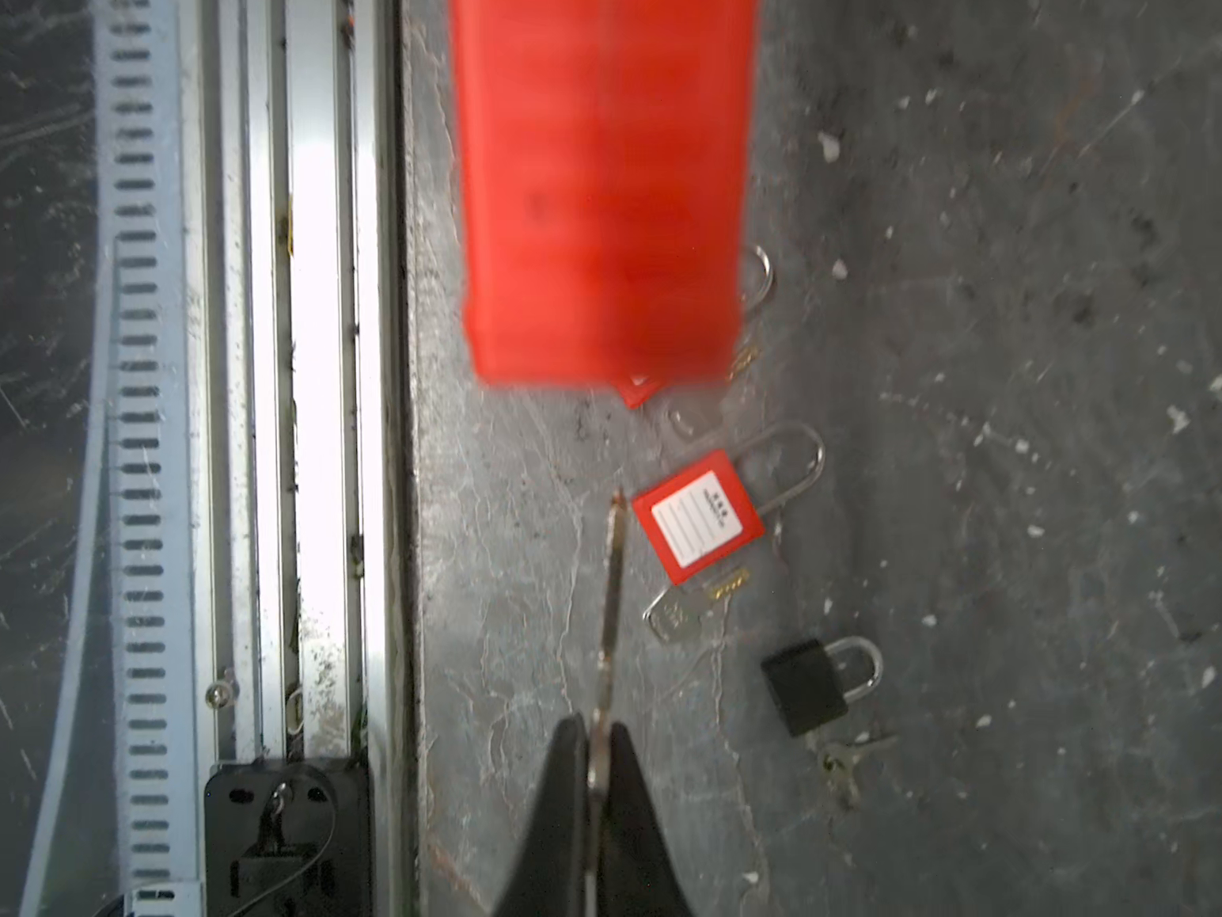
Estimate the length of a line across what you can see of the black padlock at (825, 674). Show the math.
Real span ≈ 3.4 cm
Edge pixels: (809, 639), (844, 713)
Span in pixels = √((844 − 809)² + (713 − 639)²) = 82 px
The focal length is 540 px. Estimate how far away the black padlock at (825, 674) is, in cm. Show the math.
Depth = focal length × real span ÷ span in pixels = 540 × 3.4 ÷ 82 = 22.4 cm
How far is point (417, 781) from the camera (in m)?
0.25
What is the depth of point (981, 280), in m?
0.24
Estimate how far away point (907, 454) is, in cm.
24.5
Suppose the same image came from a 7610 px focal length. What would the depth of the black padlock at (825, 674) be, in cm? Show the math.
Depth = focal length × real span ÷ span in pixels = 7610 × 3.4 ÷ 82 = 315.5 cm
